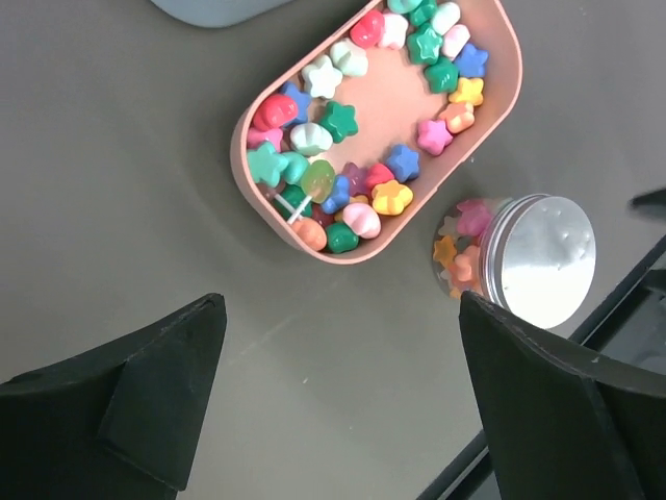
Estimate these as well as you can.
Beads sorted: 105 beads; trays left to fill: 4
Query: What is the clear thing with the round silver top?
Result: A small jar
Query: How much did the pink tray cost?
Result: Can't tell from the photo
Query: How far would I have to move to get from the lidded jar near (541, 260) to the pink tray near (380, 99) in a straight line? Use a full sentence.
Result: The lidded jar near (541, 260) and the pink tray near (380, 99) sit about 14 centimetres from each other.
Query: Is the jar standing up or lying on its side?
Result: Lying on its side
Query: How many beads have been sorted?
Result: 105 beads
